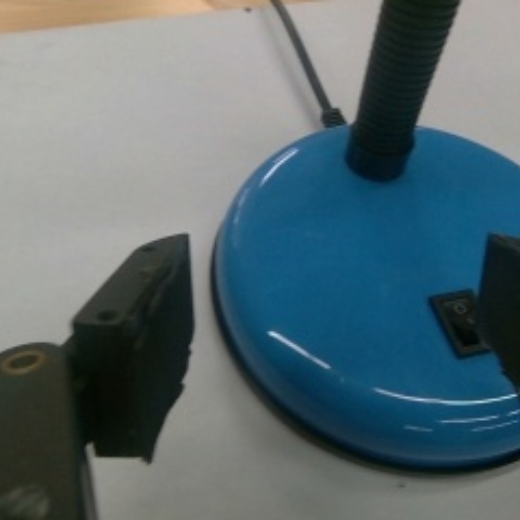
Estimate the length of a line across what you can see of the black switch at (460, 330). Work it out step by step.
Physical span ≈ 2.0 cm
Edge pixels: (451, 294), (467, 357)
Span in the image = √((467 - 451)² + (357 - 294)²) = 65 px
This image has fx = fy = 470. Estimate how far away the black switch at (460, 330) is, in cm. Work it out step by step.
Depth = focal length · physical span / span in the image = 470 · 2.0 / 65 = 14.5 cm
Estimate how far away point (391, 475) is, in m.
0.139
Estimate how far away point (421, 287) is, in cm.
15.0
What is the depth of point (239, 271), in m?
0.153
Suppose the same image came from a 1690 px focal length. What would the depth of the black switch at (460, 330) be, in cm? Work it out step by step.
Depth = focal length · physical span / span in the image = 1690 · 2.0 / 65 = 52.0 cm
